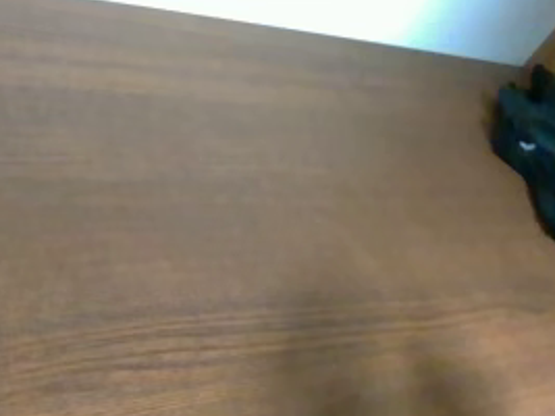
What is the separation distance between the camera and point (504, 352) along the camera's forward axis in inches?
22.68

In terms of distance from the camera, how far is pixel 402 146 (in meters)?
0.753

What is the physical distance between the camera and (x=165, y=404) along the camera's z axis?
386mm

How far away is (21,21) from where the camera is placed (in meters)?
0.593

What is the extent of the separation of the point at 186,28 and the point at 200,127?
0.168 metres

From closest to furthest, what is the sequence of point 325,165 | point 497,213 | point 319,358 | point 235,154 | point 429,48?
point 319,358 → point 235,154 → point 325,165 → point 497,213 → point 429,48

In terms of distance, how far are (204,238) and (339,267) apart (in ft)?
0.391

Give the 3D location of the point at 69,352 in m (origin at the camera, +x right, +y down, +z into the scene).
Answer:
(-0.122, 0.084, 0.380)

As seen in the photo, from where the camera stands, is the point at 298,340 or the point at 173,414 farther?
the point at 298,340

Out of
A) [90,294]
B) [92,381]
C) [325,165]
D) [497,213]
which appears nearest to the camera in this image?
[92,381]

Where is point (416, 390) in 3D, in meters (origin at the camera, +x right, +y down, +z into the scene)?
(0.100, 0.133, 0.496)

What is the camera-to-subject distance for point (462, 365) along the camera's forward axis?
21.27 inches

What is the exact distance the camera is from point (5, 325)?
37.3cm

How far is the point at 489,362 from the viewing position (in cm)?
55.8

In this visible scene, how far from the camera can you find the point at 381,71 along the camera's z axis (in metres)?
0.865

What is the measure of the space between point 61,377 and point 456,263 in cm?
39.6

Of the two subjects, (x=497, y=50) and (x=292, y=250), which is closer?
(x=292, y=250)

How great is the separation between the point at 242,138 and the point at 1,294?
0.292 m

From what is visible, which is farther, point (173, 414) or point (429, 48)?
point (429, 48)

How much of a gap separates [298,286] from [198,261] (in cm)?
8.2

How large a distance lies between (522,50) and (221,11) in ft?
1.794

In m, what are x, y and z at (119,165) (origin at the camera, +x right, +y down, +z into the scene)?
(-0.123, -0.033, 0.518)

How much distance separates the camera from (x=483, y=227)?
2.325 ft
